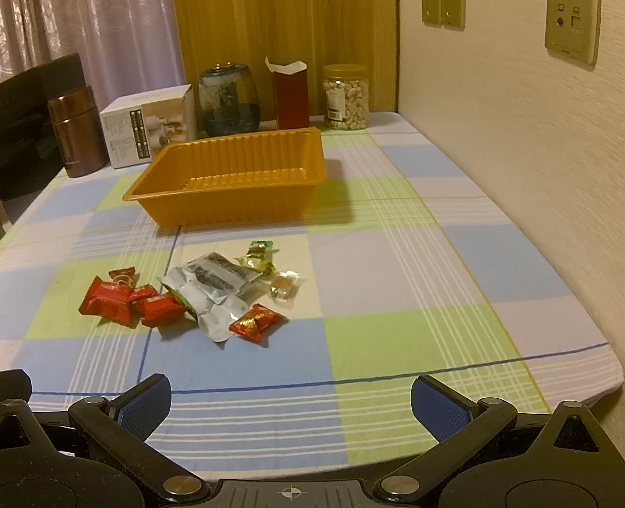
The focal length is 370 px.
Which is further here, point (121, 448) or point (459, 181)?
point (459, 181)

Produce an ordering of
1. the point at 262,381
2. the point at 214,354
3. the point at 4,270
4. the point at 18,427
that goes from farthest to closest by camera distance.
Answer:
the point at 4,270 → the point at 214,354 → the point at 262,381 → the point at 18,427

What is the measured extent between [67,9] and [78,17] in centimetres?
7.9

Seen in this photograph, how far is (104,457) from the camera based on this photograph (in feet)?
0.196

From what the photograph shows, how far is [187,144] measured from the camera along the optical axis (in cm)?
60.2

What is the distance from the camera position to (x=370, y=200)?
527 millimetres

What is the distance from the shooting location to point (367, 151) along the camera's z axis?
679mm

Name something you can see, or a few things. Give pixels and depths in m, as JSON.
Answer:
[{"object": "cream wall", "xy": [540, 144], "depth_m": 0.393}]

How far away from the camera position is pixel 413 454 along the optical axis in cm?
23.3

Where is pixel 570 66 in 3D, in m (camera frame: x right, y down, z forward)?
(0.287, -0.215, 0.300)

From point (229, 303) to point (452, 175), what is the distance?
442 millimetres

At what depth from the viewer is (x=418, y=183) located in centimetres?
56.9

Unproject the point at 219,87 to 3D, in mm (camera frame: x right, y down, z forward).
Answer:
(-180, -340, 683)

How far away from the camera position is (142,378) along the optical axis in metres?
0.296

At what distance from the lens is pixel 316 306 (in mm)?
363

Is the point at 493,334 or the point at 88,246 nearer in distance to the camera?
the point at 493,334

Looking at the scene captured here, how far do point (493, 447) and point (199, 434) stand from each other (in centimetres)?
24.3

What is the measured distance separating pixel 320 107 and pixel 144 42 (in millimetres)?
1088
